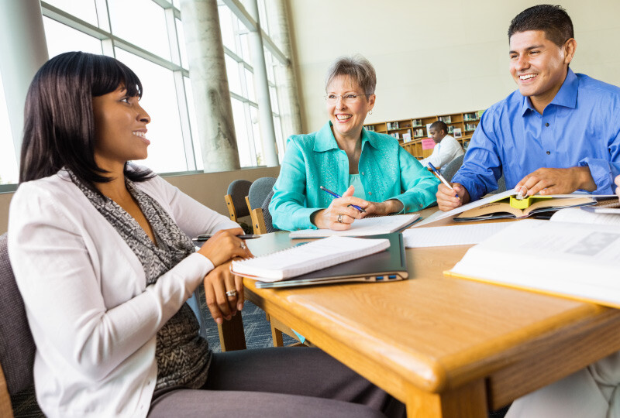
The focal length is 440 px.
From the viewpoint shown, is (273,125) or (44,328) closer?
(44,328)

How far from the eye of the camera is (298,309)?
0.65 metres

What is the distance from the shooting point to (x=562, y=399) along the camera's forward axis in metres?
0.74

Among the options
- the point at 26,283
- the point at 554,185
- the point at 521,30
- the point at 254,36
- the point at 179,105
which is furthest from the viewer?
the point at 254,36

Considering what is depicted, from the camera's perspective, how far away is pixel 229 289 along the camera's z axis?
3.23ft

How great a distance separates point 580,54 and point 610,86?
514 inches

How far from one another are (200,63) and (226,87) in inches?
19.4

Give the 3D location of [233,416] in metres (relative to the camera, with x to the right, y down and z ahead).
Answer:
(-0.14, 0.37, 0.79)

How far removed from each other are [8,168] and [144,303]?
3175 millimetres

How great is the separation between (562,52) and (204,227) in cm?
165

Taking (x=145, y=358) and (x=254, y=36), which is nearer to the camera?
(x=145, y=358)

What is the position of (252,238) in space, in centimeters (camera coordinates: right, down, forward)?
(-19, 10, 146)

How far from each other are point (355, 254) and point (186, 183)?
14.7 feet

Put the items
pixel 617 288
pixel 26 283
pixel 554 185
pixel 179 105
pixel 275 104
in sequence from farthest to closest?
pixel 275 104 → pixel 179 105 → pixel 554 185 → pixel 26 283 → pixel 617 288

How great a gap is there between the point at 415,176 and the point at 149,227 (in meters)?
1.22

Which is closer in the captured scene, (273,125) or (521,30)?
(521,30)

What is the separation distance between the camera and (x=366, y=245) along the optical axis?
2.87ft

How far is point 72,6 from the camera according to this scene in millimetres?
4469

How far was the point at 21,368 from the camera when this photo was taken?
0.82 meters

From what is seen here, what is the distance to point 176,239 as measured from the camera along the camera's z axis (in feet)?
3.90

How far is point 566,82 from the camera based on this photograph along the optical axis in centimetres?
186

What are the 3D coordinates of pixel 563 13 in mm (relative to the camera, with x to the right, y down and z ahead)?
(1078, -831, 1878)

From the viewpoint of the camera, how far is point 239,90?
31.2ft
